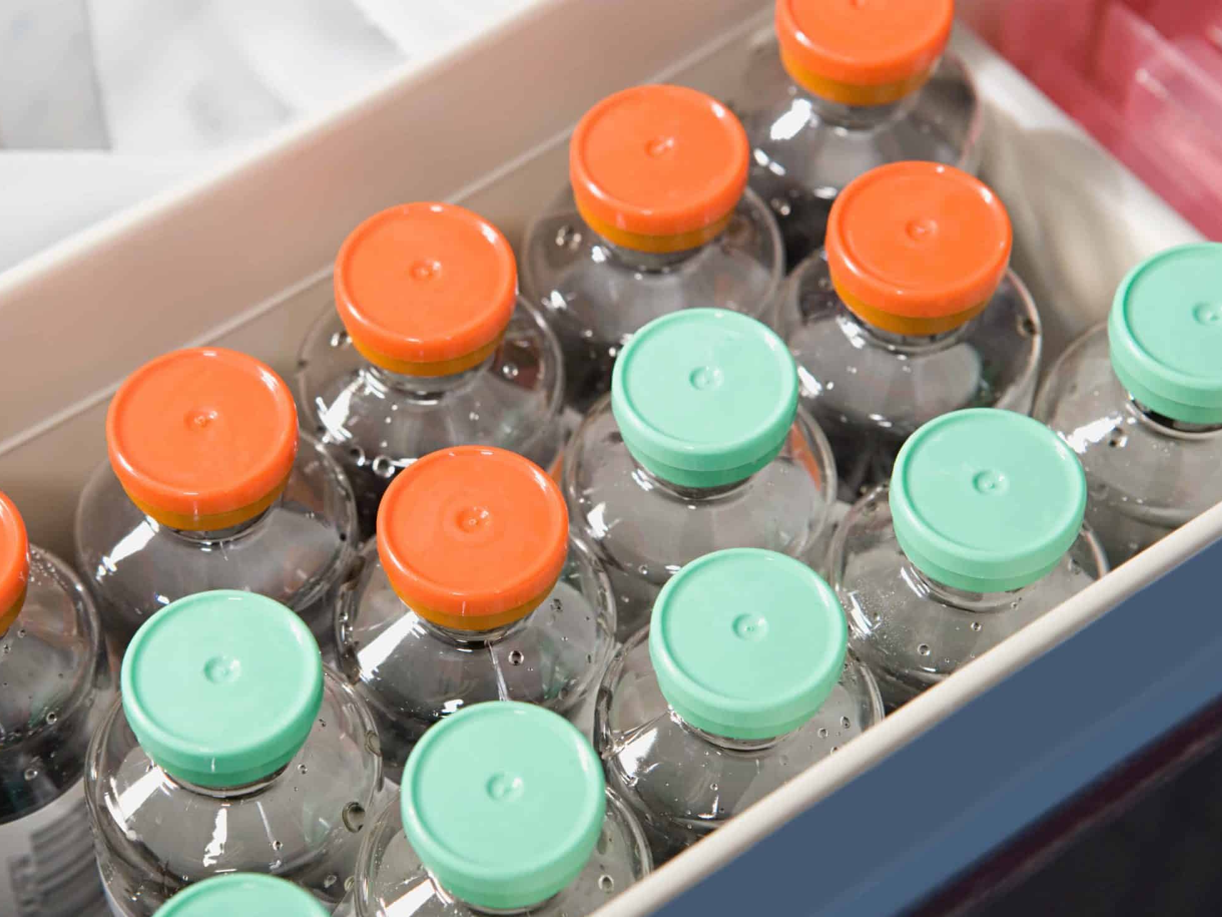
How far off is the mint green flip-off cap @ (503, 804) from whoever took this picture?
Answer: Approx. 0.383 meters
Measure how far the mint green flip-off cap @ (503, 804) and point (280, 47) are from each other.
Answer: Approx. 0.276 meters
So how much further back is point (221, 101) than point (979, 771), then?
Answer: Approx. 0.209 meters
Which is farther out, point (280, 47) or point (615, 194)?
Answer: Point (280, 47)
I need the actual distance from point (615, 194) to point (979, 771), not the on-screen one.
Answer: Approx. 0.132 meters
